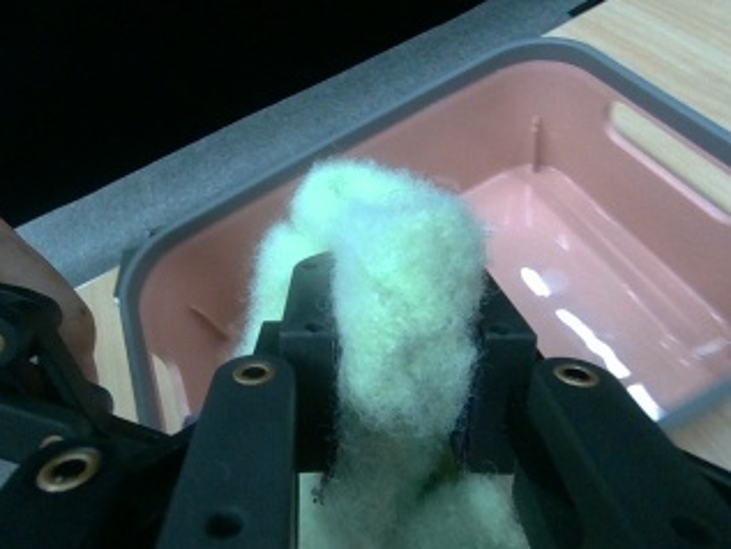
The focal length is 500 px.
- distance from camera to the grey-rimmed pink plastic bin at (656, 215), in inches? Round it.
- Roughly 10in.
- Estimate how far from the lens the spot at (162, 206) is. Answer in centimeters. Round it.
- I'd say 114cm.
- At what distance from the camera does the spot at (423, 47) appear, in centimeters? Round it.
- I'd estimate 123cm.
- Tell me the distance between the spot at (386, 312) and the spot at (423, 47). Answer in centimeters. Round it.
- About 129cm.
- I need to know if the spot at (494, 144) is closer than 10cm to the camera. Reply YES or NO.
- NO.
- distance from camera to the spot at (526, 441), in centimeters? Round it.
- Roughly 7cm from the viewpoint.
